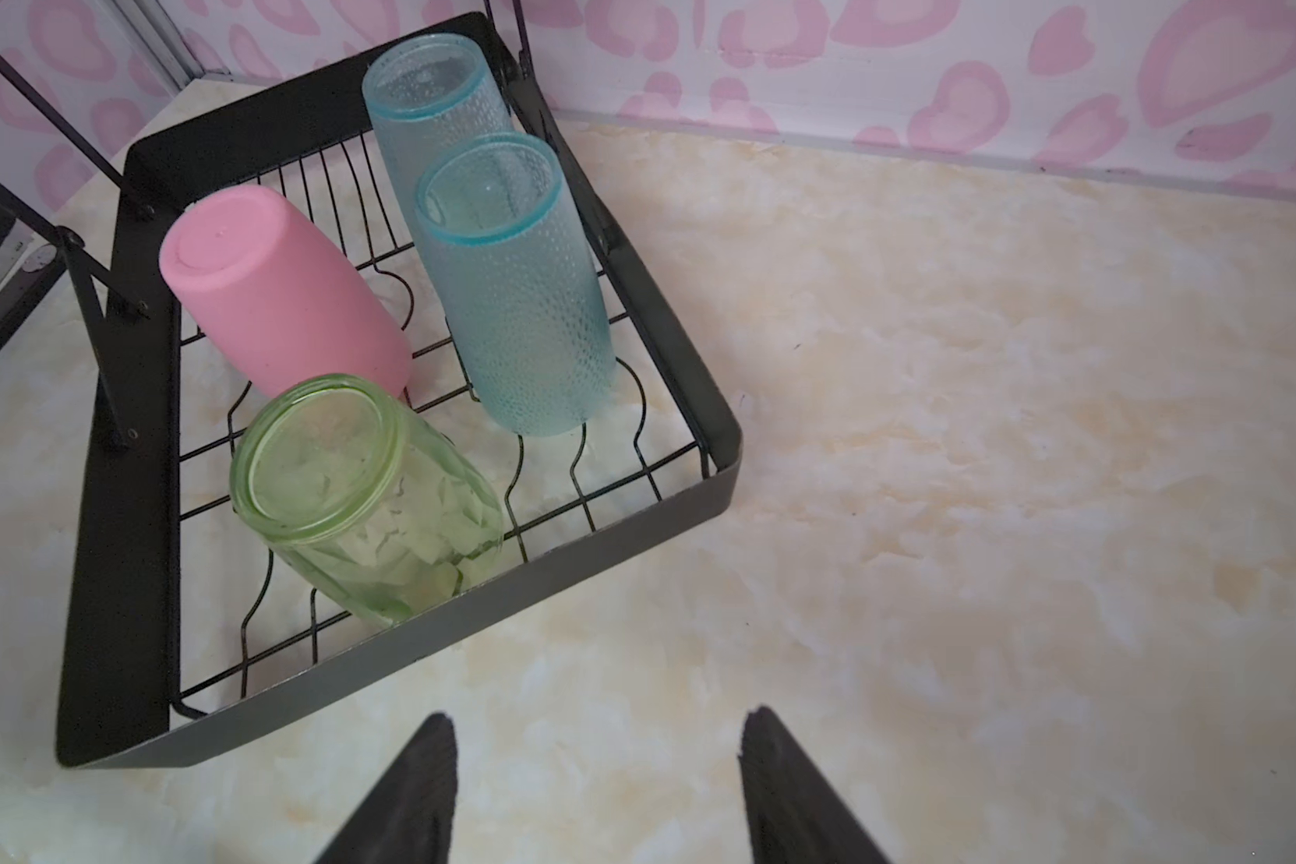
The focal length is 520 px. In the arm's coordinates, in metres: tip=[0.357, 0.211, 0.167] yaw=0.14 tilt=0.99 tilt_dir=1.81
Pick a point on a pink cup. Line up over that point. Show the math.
Pink cup: pixel (256, 273)
Where the gripper would land: (641, 751)
Offset right in the image ≈ -0.144 m
Offset up in the image ≈ 0.165 m
Image right, in the arm's axes = (cos(yaw), sin(yaw)) = (cos(0.14), sin(0.14)) = (0.990, 0.140)
Image up, in the arm's axes = (-sin(yaw), cos(yaw)) = (-0.140, 0.990)
Move = offset right · image right + offset up · image up = -0.144 · (0.990, 0.140) + 0.165 · (-0.140, 0.990) = (-0.166, 0.143) m
Target = tip + move = (0.357, 0.211) + (-0.166, 0.143) = (0.191, 0.354) m
Length of the move = √((-0.166)² + 0.143²) = 0.219 m
Lined up already (within 0.02 m)? 0.219 ≥ 0.02, so no
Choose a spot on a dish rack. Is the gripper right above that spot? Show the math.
Dish rack: pixel (178, 688)
Where the gripper would land: (641, 751)
Offset right in the image ≈ -0.217 m
Offset up in the image ≈ 0.027 m
Image right, in the arm's axes = (cos(yaw), sin(yaw)) = (cos(0.14), sin(0.14)) = (0.990, 0.140)
Image up, in the arm's axes = (-sin(yaw), cos(yaw)) = (-0.140, 0.990)
Move = offset right · image right + offset up · image up = -0.217 · (0.990, 0.140) + 0.027 · (-0.140, 0.990) = (-0.219, -0.004) m
Target = tip + move = (0.357, 0.211) + (-0.219, -0.004) = (0.138, 0.207) m
Length of the move = √((-0.219)² + (-0.004)²) = 0.219 m
Lined up (within 0.02 m)? 0.219 ≥ 0.02, so no
